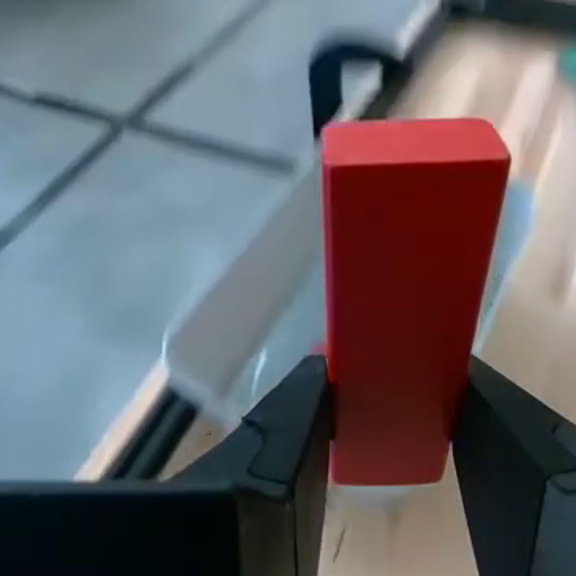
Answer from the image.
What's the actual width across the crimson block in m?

0.024 metres

